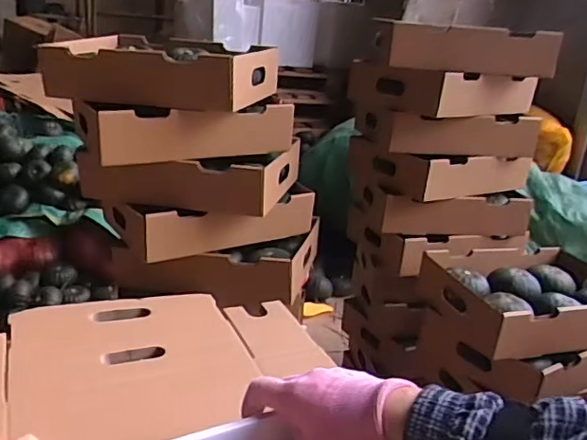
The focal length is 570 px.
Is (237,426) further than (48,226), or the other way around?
(48,226)

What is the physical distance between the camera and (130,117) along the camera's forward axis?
2.870 feet

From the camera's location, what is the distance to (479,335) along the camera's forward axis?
94.4cm

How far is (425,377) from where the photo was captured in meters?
1.160

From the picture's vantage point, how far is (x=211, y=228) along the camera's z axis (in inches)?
38.56

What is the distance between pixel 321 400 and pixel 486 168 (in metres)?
0.924

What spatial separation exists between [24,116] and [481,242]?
73.01 inches

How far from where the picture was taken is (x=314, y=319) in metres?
1.819

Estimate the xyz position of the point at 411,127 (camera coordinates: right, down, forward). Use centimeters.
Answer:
(23.7, -18.6, 114.5)

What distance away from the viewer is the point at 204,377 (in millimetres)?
638

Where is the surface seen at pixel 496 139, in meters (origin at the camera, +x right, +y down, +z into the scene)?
(0.425, -0.168, 1.189)

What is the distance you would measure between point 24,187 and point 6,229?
152 millimetres

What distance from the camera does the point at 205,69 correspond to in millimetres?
874

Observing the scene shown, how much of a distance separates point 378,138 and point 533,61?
0.336 metres

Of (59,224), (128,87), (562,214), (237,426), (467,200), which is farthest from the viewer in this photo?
(562,214)

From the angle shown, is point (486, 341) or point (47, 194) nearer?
point (486, 341)

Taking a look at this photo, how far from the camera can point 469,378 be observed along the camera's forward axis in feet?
3.352

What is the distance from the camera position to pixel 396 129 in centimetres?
115.8

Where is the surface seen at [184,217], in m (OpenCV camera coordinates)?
(-0.185, -0.004, 0.963)

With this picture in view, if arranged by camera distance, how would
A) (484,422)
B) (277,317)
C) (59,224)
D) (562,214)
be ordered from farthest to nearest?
(562,214)
(59,224)
(277,317)
(484,422)

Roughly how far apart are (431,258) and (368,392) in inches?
29.08

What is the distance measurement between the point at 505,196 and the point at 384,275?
0.321 m

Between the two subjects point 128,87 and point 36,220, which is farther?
point 36,220
